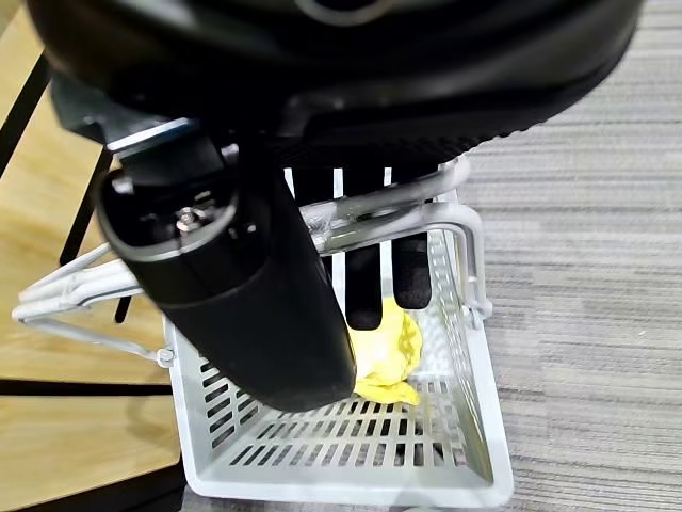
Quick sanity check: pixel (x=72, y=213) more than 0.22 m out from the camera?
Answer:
yes
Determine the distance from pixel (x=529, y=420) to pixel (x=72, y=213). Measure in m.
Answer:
Measured point to point, pixel (x=529, y=420) and pixel (x=72, y=213) are 0.695 m apart.
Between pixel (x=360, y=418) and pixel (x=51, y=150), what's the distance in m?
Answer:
A string stretched from pixel (x=360, y=418) to pixel (x=51, y=150) would measure 0.427 m.
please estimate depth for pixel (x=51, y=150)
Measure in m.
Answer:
Pixel (x=51, y=150) lies at roughly 0.333 m from the camera.
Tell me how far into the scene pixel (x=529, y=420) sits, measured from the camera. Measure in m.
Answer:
The distance from the camera to pixel (x=529, y=420) is 0.521 m.
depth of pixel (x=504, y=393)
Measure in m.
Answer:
From where the picture was taken, pixel (x=504, y=393) is about 0.539 m away.
